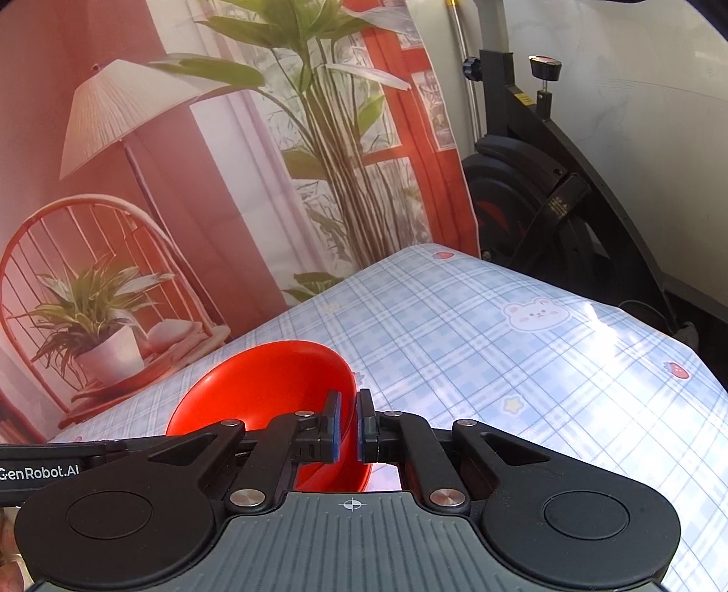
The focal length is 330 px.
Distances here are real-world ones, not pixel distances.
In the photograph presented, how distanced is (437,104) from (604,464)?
0.57 m

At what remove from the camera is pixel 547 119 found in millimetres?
432

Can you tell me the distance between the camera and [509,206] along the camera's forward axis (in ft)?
2.05

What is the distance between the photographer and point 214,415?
189 mm

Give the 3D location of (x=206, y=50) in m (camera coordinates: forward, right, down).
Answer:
(0.343, -0.203, -0.383)

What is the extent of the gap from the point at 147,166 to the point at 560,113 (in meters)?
0.90

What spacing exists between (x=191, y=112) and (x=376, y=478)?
0.50 metres

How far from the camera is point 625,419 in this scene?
17.3 centimetres

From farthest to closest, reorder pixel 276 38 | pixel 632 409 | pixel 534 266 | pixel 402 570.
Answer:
pixel 534 266
pixel 276 38
pixel 632 409
pixel 402 570

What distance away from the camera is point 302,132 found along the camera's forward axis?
1.500 feet

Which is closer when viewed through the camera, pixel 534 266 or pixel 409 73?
pixel 409 73

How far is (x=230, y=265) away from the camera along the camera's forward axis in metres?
0.53

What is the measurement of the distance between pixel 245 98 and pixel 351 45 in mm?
186

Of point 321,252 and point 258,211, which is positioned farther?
point 321,252

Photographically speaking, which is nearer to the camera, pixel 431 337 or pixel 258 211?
pixel 431 337

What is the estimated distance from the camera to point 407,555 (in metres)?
0.04

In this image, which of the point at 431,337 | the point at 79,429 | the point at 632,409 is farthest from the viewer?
the point at 79,429

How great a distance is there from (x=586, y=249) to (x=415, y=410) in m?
0.49

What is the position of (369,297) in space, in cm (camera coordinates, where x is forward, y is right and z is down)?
(41.0, 2.5, -2.4)

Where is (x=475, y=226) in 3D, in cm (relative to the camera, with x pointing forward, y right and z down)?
(62.1, 24.9, -17.9)

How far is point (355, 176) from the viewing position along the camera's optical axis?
0.52 m

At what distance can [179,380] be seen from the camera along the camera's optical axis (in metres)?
0.42

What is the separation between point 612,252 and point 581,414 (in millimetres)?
398
